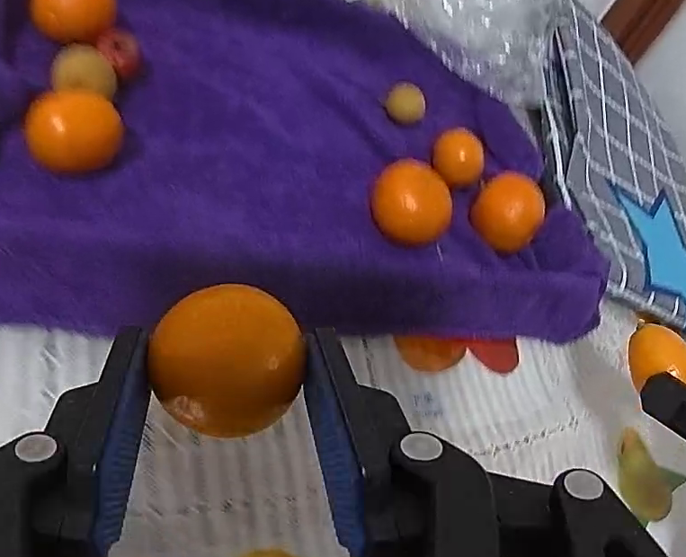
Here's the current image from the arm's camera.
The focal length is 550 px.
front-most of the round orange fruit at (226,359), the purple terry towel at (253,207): The round orange fruit.
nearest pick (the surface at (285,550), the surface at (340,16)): The surface at (285,550).
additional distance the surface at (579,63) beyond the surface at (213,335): 0.325 m.
